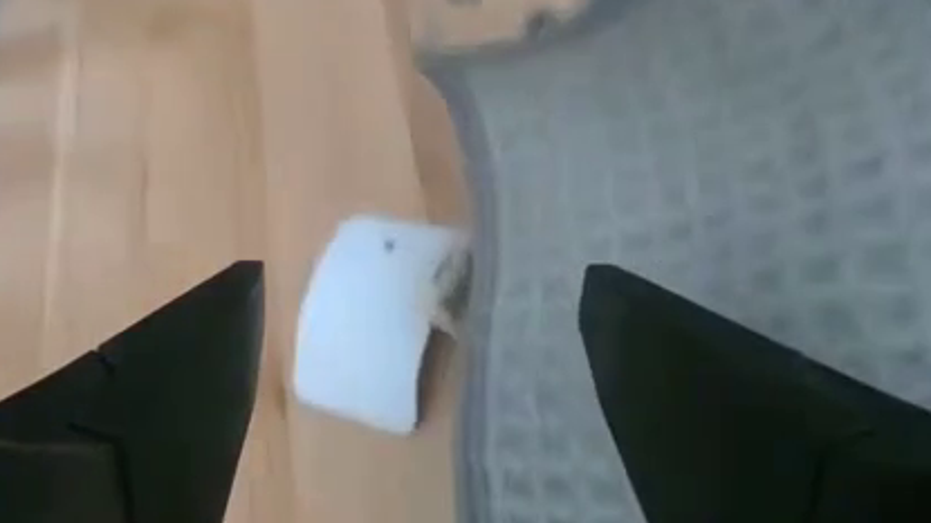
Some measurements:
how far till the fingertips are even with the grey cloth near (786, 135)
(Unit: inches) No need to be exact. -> ~1 inch
